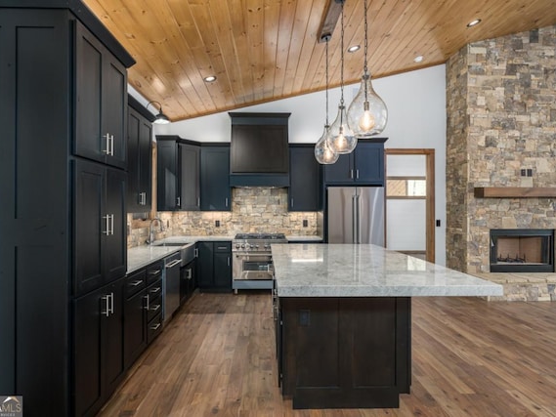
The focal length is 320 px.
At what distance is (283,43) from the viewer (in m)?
3.58

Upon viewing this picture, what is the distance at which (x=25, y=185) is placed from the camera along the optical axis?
166 cm

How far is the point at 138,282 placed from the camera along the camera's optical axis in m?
2.69

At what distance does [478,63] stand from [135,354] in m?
5.97

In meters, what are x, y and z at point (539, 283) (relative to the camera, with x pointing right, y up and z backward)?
(3.80, -1.09, -4.68)

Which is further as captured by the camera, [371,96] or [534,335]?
[534,335]

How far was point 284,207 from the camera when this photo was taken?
18.3 ft

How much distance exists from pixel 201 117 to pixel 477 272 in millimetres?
5161

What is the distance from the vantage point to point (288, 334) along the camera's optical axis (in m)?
2.12

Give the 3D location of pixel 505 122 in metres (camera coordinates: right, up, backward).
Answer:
(3.51, 1.33, -4.96)

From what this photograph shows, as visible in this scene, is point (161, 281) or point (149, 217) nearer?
point (161, 281)

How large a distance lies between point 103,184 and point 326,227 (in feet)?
11.6

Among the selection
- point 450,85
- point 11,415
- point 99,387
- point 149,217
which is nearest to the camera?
point 11,415

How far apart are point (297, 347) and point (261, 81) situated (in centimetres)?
378

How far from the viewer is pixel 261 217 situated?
5578 millimetres

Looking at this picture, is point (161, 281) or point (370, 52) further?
point (370, 52)

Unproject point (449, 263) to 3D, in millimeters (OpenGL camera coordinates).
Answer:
(2933, -935, -5474)

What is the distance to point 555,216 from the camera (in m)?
4.96

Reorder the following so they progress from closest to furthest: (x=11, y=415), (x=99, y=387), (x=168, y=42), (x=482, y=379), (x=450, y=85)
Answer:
(x=11, y=415) → (x=99, y=387) → (x=482, y=379) → (x=168, y=42) → (x=450, y=85)

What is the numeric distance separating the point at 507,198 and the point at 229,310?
453 centimetres

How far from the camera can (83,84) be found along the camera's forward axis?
1.80m

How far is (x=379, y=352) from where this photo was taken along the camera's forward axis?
7.04ft

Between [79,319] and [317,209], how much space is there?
4.08 m
